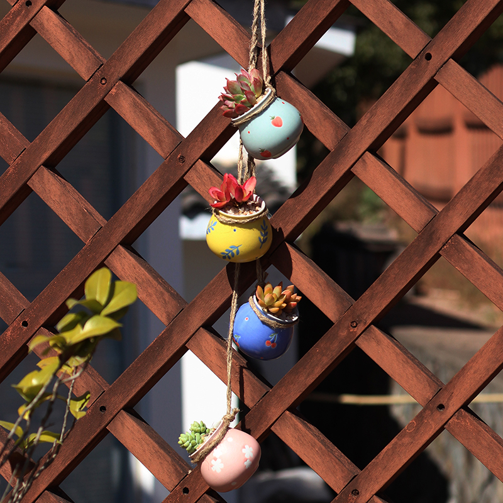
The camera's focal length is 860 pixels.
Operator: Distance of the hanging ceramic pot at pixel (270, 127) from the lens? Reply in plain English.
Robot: It's roughly 908 mm from the lens.
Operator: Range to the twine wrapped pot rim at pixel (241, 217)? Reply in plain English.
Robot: Its depth is about 908 mm.
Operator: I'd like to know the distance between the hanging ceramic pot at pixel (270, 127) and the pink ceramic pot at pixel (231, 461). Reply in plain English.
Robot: It's about 356 mm.
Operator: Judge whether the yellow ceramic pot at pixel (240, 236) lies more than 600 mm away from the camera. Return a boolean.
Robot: true
